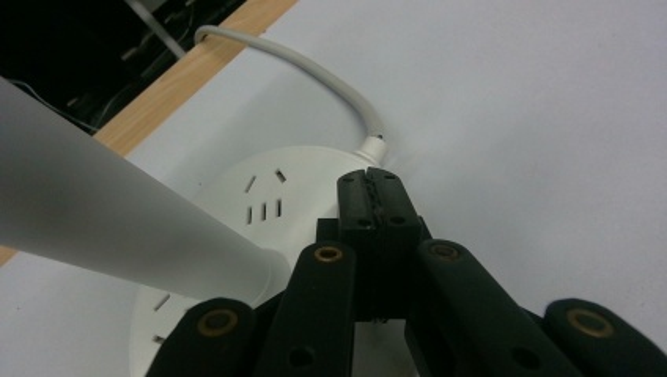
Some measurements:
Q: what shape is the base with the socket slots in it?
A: the base is round, like a disc.
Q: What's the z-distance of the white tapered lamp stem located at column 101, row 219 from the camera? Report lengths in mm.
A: 61 mm.
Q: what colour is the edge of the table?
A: the table's edge is a light wood brown.
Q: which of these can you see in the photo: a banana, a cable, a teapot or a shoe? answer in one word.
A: cable
